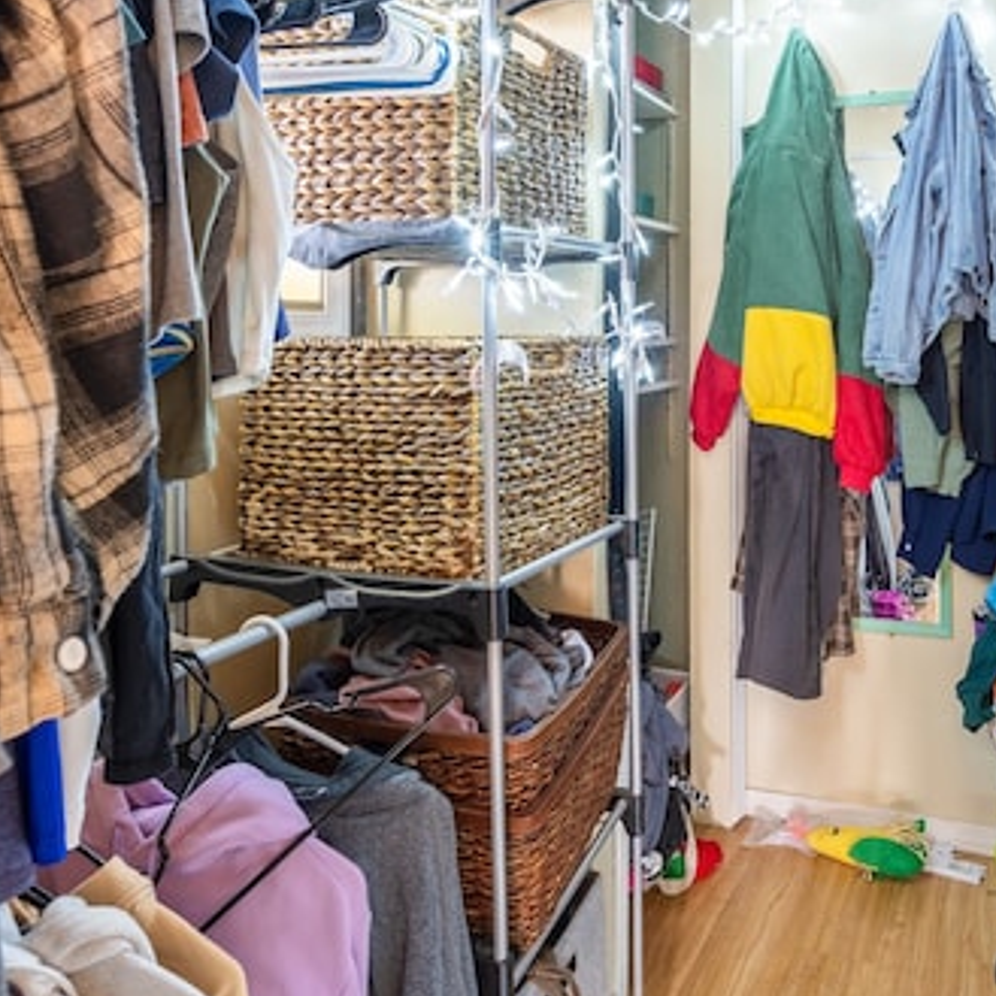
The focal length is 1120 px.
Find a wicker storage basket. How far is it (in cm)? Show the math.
Pixel: (419, 455)
Edges: (240, 470), (606, 440)
Span in the image = √((606 - 240)² + (470 - 440)²) = 367 px
True span ≈ 43.8 cm
Depth = focal length × true span / span in the image = 1120 × 43.8 / 367 = 133.7 cm
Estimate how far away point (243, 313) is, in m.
0.83
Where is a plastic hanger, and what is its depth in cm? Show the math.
Pixel: (283, 697)
Edges: (252, 616), (319, 746)
Span in the image = √((319 - 252)² + (746 - 616)²) = 146 px
True span ≈ 14.5 cm
Depth = focal length × true span / span in the image = 1120 × 14.5 / 146 = 111.2 cm
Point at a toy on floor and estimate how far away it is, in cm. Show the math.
Pixel: (873, 846)
Edges: (800, 837), (927, 855)
Span in the image = √((927 - 800)² + (855 - 837)²) = 128 px
True span ≈ 25.0 cm
Depth = focal length × true span / span in the image = 1120 × 25.0 / 128 = 218.8 cm
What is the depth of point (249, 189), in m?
0.83
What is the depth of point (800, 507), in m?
2.17
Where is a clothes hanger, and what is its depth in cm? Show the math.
Pixel: (355, 782)
Edges: (207, 933), (452, 670)
Span in the image = √((452 - 207)² + (933 - 670)²) = 359 px
True span ≈ 37.7 cm
Depth = focal length × true span / span in the image = 1120 × 37.7 / 359 = 117.6 cm
